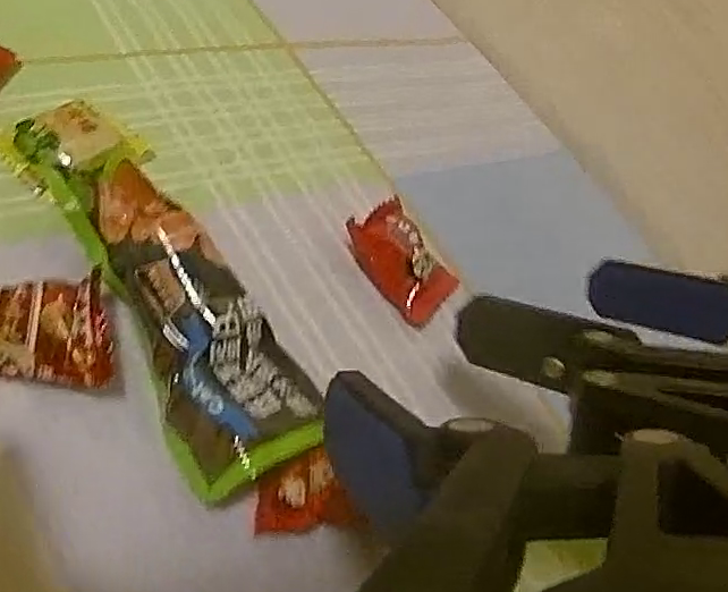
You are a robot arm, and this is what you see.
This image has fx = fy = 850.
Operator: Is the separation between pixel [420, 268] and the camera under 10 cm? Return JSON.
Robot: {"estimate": false}
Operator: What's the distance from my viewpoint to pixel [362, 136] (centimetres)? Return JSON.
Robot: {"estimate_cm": 33.7}
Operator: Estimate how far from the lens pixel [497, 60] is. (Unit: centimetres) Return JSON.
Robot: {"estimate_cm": 42.5}
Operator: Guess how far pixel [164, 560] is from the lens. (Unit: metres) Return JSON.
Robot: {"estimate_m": 0.201}
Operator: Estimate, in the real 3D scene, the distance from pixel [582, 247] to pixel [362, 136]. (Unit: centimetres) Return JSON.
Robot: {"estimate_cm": 10.8}
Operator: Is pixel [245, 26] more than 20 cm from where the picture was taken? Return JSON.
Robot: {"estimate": true}
